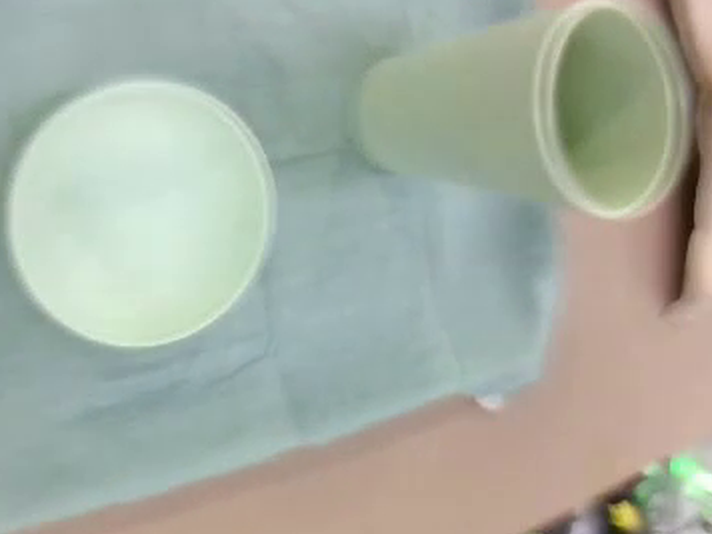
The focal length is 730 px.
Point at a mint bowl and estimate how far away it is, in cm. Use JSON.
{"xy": [141, 213], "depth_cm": 34.3}
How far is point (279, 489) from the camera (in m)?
0.443
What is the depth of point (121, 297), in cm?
33.6
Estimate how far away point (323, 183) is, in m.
0.389
